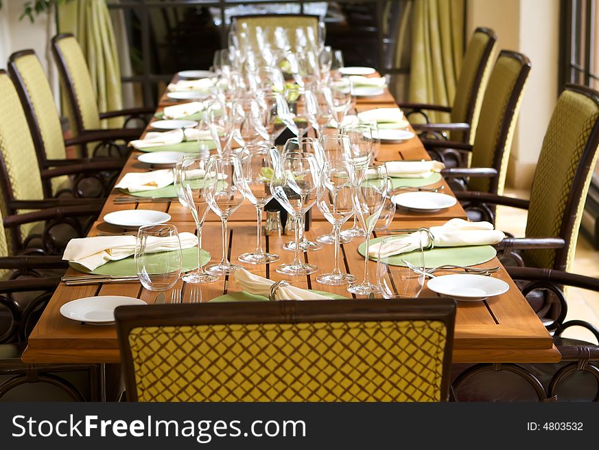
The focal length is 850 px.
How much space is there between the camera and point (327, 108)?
308cm

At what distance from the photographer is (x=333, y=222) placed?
180cm

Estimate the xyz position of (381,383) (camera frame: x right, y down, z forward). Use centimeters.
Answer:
(10, 20, 108)

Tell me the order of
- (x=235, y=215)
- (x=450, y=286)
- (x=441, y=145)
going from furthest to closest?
(x=441, y=145), (x=235, y=215), (x=450, y=286)

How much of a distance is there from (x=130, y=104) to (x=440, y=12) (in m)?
2.18

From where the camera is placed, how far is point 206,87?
3.99m

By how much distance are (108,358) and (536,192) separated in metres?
1.62

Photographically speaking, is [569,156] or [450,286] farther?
[569,156]

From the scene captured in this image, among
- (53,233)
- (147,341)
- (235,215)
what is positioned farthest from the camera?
(53,233)

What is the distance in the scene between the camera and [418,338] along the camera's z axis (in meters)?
1.04

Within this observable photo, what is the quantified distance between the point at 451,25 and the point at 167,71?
6.34 ft

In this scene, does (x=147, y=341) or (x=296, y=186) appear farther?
(x=296, y=186)

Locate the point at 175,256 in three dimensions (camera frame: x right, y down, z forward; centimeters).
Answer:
(-23, 6, 160)

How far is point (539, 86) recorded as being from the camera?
4.95 metres

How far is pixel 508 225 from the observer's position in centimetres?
448

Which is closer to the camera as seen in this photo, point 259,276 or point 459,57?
point 259,276

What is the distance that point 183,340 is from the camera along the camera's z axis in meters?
1.03

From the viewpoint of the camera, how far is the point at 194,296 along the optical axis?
1.64 metres

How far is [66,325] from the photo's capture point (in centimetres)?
151

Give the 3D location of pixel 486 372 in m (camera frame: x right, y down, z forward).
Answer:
(0.41, 0.33, 1.89)

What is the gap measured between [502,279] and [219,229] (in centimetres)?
73

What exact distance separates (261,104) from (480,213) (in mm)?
864
